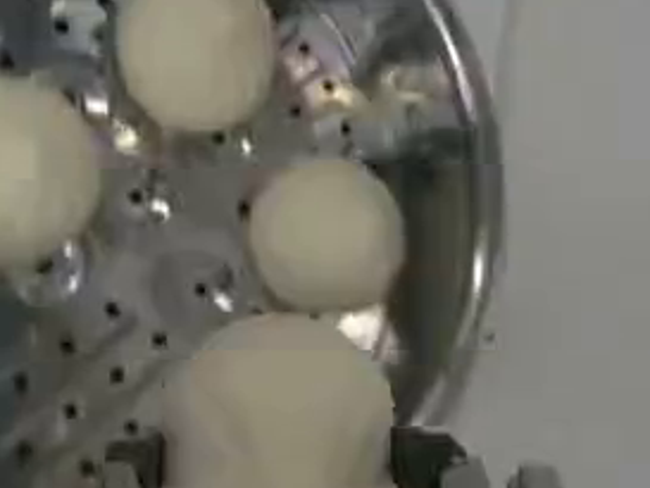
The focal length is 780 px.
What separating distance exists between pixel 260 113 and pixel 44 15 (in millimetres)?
108

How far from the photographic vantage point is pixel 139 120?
0.346 m

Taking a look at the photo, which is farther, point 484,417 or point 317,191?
point 484,417

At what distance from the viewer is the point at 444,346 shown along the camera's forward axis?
13.35 inches

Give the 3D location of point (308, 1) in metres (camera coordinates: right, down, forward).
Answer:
(-0.010, -0.122, 0.396)

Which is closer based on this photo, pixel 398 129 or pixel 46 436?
pixel 46 436

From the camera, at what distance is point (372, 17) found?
37.8 centimetres

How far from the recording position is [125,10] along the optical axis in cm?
32.8

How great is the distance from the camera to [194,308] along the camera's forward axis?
0.346m

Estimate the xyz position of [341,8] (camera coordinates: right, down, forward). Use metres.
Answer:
(0.007, -0.115, 0.388)

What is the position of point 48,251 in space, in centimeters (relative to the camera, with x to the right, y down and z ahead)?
(-10.7, 0.3, 29.1)

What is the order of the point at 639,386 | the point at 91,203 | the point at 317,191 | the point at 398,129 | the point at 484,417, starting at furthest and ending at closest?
the point at 639,386
the point at 484,417
the point at 398,129
the point at 317,191
the point at 91,203

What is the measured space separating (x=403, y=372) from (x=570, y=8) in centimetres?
44.9

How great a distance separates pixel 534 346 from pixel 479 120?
32.3cm

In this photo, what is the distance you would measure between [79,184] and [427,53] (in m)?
0.169

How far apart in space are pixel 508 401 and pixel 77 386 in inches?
15.04

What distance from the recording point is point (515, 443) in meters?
0.606

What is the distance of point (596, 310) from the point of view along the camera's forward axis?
0.657 m

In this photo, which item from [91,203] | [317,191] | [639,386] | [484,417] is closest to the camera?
[91,203]

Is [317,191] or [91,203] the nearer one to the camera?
[91,203]

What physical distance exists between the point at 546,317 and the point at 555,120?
0.161 metres

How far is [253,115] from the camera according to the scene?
1.221 ft

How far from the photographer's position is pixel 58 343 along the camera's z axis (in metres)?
0.317
